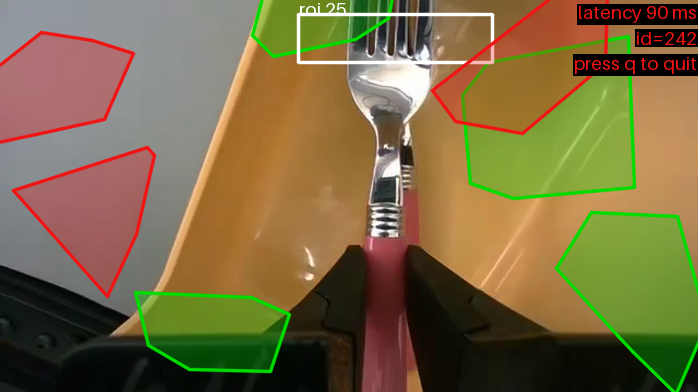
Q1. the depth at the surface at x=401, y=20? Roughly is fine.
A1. About 4 inches

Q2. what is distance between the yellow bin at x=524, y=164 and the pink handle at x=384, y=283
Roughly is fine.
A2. About 4 inches

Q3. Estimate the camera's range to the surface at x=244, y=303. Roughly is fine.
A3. About 7 inches

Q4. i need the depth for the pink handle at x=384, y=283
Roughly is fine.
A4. About 4 inches

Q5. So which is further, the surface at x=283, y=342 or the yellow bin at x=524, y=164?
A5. The yellow bin at x=524, y=164

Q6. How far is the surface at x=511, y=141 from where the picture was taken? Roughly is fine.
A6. About 6 inches

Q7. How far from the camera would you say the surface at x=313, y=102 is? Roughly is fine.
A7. About 6 inches

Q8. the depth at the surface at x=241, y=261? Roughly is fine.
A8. About 7 inches

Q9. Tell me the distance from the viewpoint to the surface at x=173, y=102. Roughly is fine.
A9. About 6 inches

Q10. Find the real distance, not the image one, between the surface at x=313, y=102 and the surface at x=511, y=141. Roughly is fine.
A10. About 3 inches

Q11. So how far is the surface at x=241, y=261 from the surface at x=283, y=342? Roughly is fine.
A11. About 6 inches

